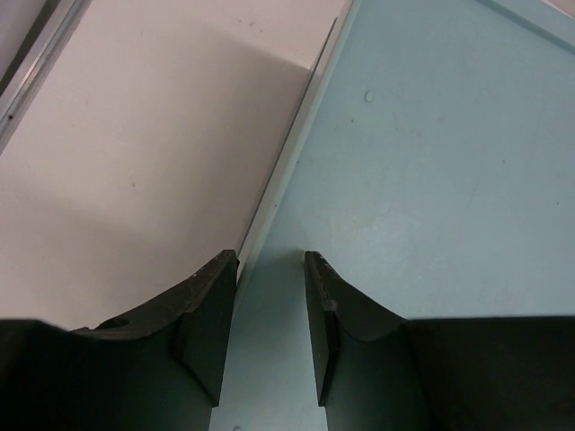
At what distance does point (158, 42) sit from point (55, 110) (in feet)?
0.343

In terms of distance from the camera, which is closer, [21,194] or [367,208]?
[367,208]

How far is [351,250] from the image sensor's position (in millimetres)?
158

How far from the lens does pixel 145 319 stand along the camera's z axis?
7.7 centimetres

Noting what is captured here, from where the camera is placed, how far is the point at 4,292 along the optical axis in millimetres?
281

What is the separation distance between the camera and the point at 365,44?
0.159m

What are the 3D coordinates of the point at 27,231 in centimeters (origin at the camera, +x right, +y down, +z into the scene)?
(-21.5, 0.9, 28.5)

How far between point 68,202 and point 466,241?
0.974 ft

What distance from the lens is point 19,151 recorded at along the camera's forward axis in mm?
286

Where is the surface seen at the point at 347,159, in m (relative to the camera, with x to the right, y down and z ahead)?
(0.026, -0.028, 0.158)

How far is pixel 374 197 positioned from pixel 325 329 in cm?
9.1

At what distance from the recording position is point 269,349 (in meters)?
0.150

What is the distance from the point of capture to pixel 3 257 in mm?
281

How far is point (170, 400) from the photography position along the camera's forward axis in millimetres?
68

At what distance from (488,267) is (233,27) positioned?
287 millimetres

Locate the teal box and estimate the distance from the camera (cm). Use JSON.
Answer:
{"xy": [431, 162], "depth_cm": 16.6}

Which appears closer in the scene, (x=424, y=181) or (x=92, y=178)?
(x=424, y=181)
